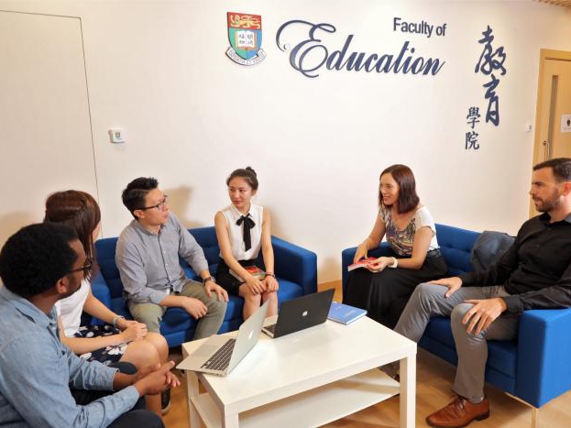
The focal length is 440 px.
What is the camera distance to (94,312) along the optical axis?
2220mm

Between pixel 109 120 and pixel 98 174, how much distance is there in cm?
39

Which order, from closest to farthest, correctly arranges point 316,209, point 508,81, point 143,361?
point 143,361 → point 316,209 → point 508,81

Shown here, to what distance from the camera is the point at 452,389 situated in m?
2.38

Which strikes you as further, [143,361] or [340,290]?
[340,290]

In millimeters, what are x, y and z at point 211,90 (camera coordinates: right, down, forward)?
(-574, -958, 3449)

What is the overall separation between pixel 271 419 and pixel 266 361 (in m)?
0.25

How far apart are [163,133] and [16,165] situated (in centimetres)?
98

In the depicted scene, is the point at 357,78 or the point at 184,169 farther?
the point at 357,78

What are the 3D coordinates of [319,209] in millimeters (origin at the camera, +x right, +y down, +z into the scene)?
(311, -42, 4057)

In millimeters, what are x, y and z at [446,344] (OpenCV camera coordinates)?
(870, 702, 2374)

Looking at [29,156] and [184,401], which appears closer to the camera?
[184,401]

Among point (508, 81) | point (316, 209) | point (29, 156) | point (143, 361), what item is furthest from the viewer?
point (508, 81)

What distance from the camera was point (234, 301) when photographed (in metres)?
2.77

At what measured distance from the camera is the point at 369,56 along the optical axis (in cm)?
408

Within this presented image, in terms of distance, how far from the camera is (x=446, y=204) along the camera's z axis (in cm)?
483

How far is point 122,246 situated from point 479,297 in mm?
2034

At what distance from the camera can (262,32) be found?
356 centimetres

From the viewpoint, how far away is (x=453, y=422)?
2110 millimetres

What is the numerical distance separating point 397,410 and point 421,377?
0.38 metres

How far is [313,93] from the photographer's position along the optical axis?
3872mm

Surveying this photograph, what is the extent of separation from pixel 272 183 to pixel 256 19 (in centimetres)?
132

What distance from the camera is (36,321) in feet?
4.15
